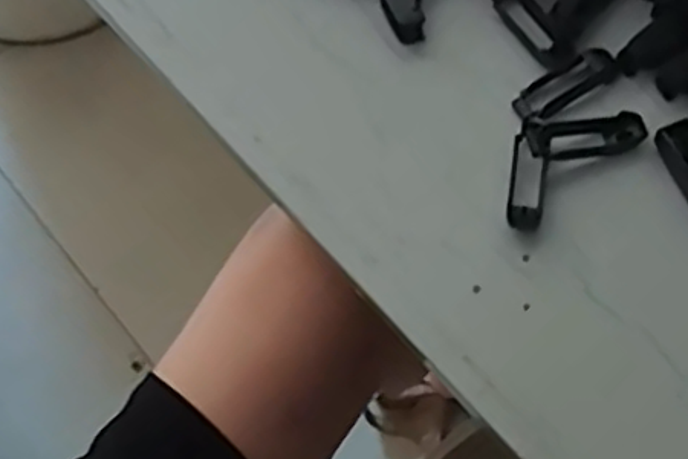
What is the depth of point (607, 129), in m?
0.404
